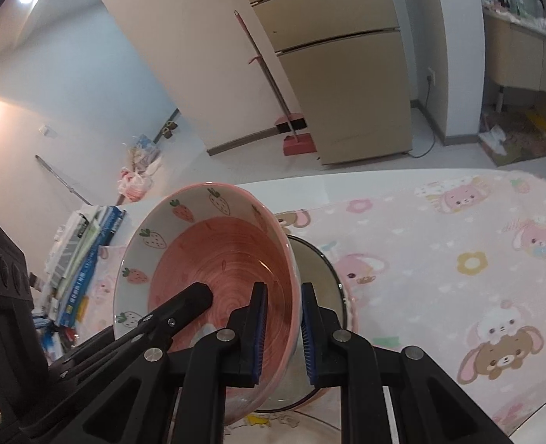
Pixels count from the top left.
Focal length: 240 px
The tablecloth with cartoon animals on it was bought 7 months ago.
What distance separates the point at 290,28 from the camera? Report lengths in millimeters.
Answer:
690 mm
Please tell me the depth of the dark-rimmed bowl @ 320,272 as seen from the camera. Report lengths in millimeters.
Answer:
140 mm
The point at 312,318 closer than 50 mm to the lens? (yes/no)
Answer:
no
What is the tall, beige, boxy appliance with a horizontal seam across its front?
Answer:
A refrigerator
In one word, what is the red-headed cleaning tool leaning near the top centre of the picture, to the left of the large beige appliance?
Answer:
Broom
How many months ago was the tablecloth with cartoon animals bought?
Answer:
It was bought 7 months ago.
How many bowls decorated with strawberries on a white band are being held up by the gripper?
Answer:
There is one.
